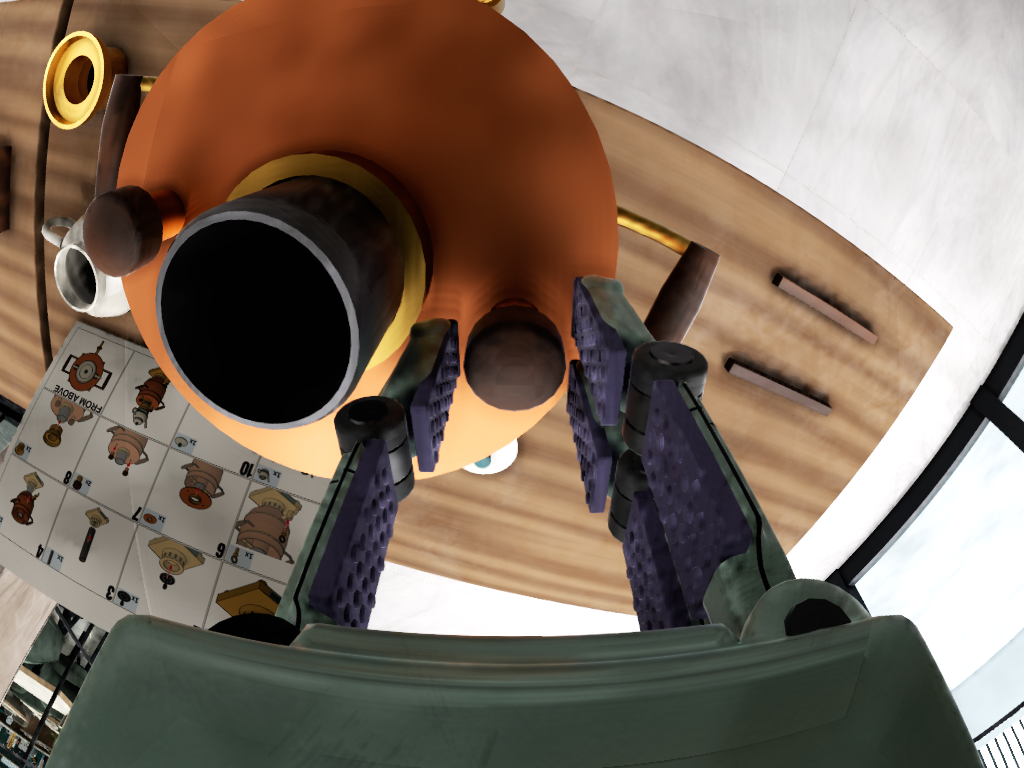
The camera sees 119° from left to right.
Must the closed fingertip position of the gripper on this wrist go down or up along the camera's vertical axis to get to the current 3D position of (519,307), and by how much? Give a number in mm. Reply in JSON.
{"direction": "up", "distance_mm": 19}

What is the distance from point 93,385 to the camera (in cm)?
41.7

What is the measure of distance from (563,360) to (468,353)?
0.025 m

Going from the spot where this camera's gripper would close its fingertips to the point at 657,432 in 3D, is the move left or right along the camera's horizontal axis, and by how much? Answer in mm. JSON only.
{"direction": "right", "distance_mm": 24}

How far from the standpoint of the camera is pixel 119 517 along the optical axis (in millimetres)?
373

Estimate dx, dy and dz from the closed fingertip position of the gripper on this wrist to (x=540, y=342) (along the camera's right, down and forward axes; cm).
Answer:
(0.7, -0.9, -0.4)

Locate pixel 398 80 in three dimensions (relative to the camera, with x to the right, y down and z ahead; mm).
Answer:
(-33, -88, 122)

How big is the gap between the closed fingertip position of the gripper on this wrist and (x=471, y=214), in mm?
53

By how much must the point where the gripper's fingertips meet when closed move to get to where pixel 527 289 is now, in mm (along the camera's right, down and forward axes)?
(4, -28, 25)

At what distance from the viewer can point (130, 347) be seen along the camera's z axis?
45.2 cm

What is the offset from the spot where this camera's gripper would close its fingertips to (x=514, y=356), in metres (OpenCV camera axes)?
(0.000, -0.005, -0.004)

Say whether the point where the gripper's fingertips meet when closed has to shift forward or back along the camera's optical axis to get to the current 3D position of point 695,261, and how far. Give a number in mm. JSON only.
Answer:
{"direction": "forward", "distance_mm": 56}

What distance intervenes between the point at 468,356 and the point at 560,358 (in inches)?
0.95

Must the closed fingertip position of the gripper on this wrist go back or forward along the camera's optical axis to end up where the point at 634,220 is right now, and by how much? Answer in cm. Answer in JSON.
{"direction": "forward", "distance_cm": 6.6}

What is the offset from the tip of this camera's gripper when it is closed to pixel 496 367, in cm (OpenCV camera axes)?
(-0.5, -0.2, -0.3)

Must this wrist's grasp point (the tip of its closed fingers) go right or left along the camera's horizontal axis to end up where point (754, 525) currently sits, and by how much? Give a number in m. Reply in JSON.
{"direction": "right", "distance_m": 0.029}

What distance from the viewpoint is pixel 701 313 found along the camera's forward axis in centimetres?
44.8

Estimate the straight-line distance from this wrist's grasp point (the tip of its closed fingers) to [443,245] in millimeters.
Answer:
50

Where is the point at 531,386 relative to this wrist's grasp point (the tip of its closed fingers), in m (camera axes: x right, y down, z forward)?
(0.004, 0.003, 0.000)

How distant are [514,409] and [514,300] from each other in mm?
37
